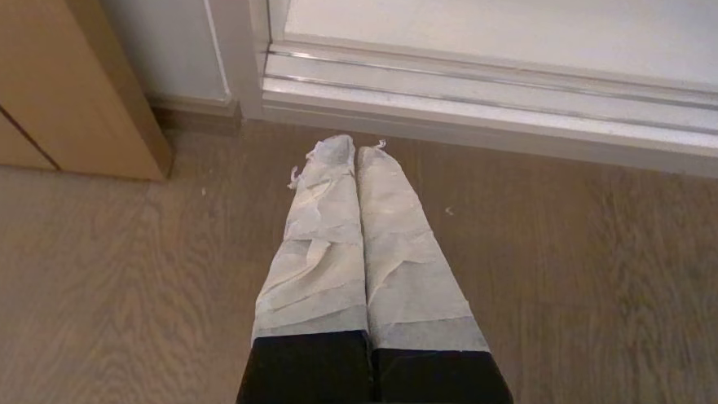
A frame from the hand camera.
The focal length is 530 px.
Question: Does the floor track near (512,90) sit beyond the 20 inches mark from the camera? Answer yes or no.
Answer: Yes.

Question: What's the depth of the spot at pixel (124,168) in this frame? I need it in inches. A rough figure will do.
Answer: 28 inches.

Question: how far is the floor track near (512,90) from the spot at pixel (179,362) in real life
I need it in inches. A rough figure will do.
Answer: 24 inches.

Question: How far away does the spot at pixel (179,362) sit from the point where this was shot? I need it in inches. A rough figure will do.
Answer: 27 inches.

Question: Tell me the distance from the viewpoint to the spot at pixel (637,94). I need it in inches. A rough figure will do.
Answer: 33 inches.

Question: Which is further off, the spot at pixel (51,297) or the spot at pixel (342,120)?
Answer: The spot at pixel (342,120).

